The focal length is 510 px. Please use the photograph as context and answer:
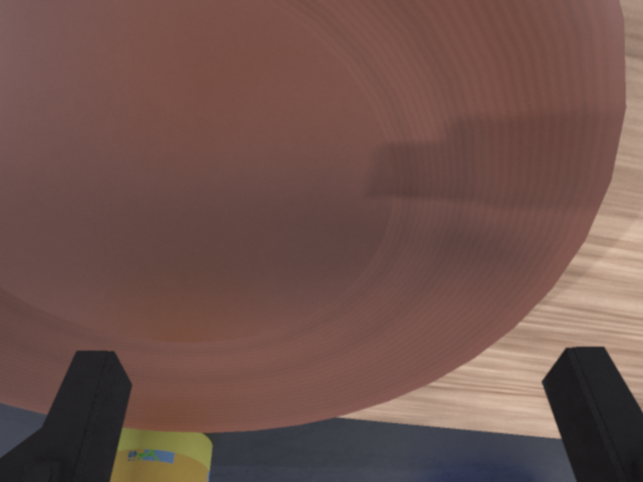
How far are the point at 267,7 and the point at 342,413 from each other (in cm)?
16.9

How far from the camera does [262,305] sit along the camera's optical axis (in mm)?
189

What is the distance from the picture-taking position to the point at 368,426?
0.904 feet

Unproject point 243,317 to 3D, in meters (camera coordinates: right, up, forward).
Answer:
(-0.030, -0.029, 0.194)

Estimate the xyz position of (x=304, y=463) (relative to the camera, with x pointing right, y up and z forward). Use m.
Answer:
(-0.010, -0.135, 0.310)

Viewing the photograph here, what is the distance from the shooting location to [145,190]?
0.147 metres

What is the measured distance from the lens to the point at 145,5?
0.110 m

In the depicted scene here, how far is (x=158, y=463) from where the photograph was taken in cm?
25.1

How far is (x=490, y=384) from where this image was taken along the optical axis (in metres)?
0.244

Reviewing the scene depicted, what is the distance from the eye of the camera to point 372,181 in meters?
0.148

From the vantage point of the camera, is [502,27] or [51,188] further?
[51,188]

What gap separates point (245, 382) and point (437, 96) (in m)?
0.144

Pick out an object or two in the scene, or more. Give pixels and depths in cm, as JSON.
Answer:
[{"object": "plate", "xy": [229, 192], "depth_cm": 14.9}]

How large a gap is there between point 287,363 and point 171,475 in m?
0.099

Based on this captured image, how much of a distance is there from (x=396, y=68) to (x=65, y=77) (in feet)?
0.261

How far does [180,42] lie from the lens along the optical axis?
11.7 cm
